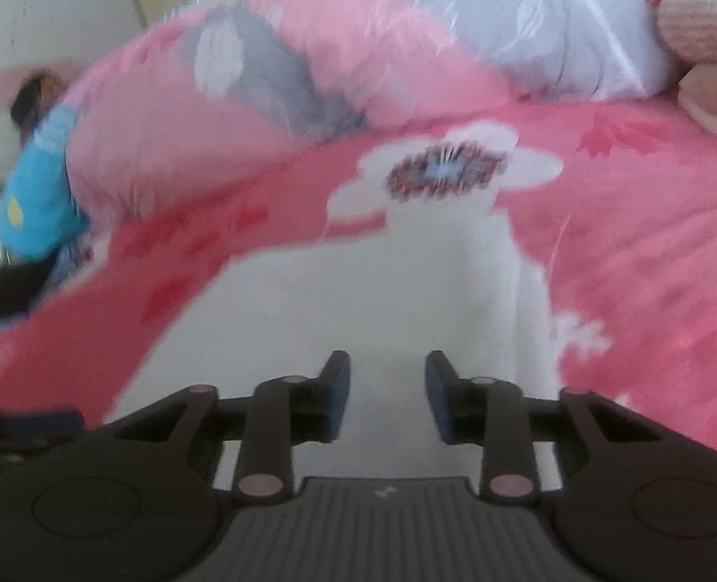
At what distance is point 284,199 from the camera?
20.24 inches

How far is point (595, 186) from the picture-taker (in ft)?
1.054

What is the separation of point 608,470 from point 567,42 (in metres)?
0.515

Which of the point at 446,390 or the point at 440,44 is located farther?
the point at 440,44

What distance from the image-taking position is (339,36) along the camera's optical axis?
18.29 inches

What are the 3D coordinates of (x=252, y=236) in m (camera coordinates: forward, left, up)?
(0.462, 0.118, 0.059)

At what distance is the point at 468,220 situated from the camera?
0.791 feet

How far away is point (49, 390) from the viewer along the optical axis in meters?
0.330

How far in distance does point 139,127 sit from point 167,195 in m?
0.113

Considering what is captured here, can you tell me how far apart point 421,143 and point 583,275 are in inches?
13.21

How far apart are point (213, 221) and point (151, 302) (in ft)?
0.549

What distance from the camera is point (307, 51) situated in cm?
49.2

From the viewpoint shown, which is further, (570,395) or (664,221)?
(664,221)

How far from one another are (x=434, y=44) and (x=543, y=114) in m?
0.166

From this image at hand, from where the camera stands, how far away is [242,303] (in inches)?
11.05

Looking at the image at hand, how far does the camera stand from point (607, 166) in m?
0.342

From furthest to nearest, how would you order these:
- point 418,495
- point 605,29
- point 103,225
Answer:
1. point 103,225
2. point 605,29
3. point 418,495

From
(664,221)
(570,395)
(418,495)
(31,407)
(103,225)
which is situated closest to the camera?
(418,495)

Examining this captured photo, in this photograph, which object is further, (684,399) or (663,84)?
(663,84)

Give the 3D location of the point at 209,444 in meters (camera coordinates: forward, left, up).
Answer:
(0.077, 0.029, -0.030)

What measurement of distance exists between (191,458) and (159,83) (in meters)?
0.642

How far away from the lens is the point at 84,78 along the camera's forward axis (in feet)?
1.886

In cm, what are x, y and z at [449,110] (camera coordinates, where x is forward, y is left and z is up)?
(51.6, -11.7, 23.5)
